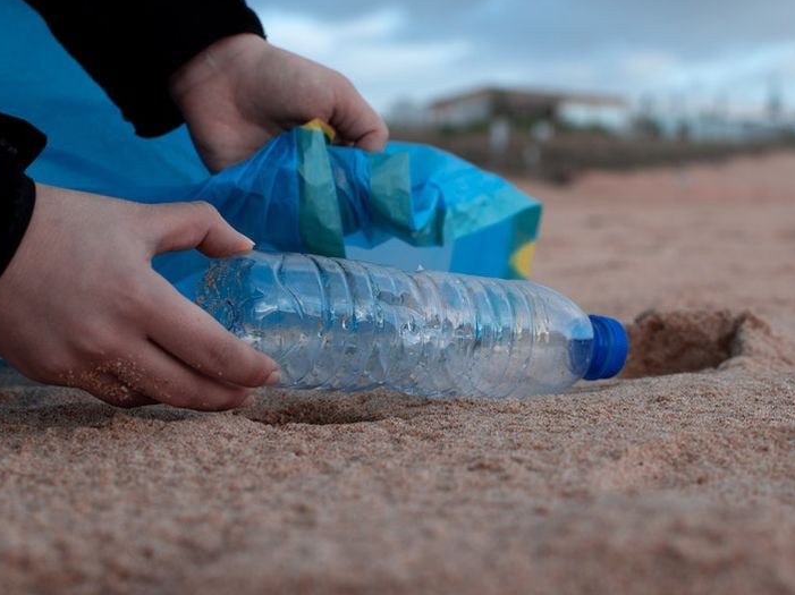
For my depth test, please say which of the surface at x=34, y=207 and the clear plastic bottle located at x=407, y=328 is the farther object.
The clear plastic bottle located at x=407, y=328.
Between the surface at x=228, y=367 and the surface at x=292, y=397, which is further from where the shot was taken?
The surface at x=292, y=397.
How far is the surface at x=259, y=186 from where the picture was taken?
730 mm.
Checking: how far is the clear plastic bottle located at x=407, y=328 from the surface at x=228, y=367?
168 mm.
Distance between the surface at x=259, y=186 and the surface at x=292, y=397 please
108 mm.
